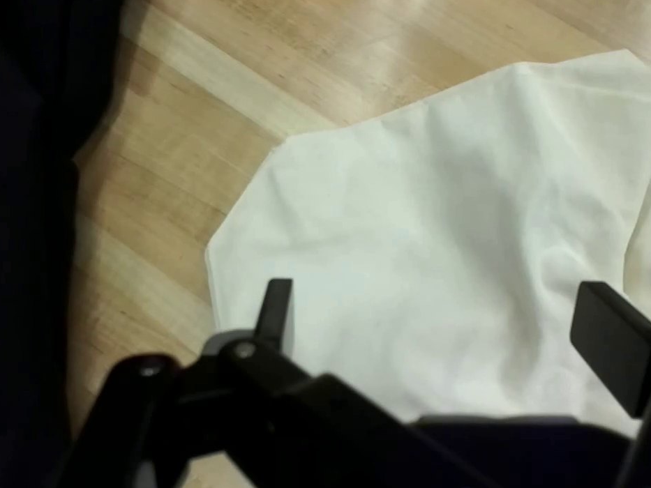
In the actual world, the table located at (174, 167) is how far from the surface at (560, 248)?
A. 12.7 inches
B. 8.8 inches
B.
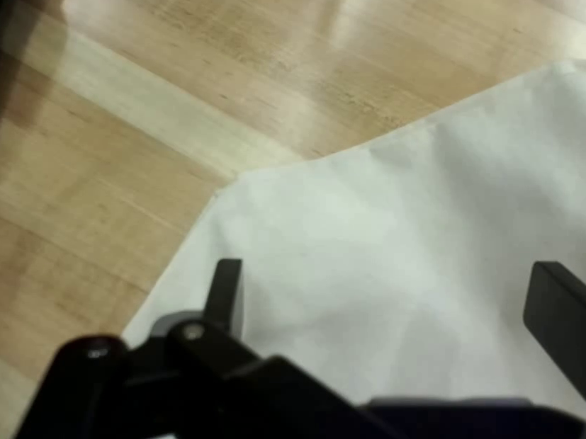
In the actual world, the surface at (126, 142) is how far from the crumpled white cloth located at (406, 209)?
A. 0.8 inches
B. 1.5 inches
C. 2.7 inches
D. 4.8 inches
D.
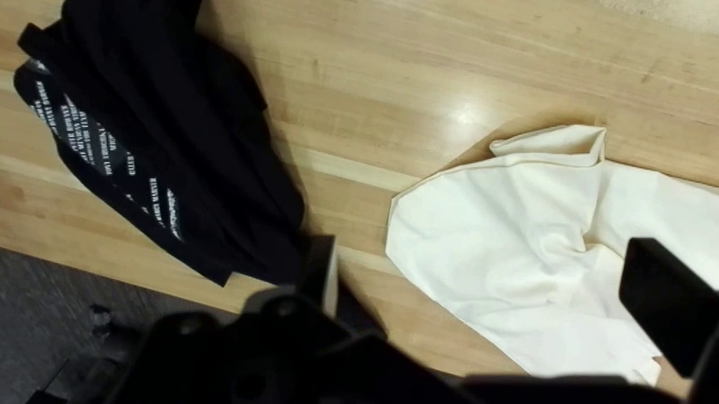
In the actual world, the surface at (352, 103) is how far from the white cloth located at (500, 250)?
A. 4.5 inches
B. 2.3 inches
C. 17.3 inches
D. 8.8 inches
D.
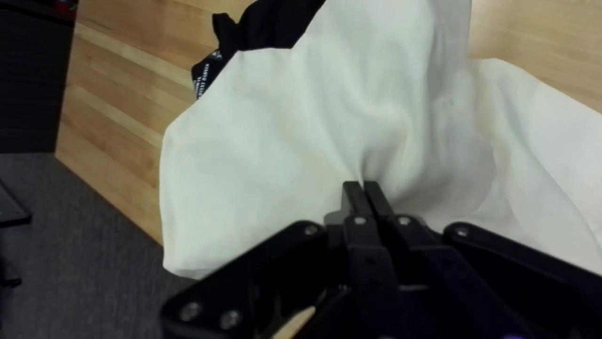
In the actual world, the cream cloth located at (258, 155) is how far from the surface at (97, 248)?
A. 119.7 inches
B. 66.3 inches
A.
